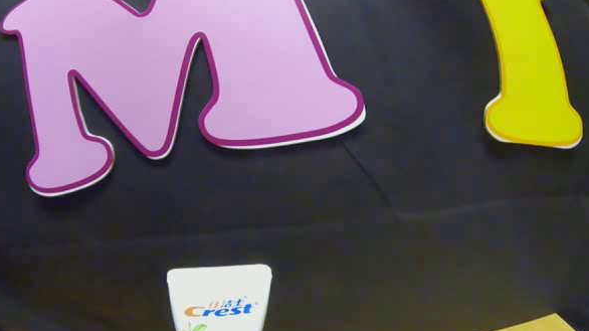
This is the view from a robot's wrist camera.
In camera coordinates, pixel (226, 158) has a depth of 12 inches.
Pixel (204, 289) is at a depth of 5 inches.
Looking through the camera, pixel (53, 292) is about 13 inches away.
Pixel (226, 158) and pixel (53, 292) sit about 14 inches from each other.
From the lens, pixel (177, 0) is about 11 inches away.
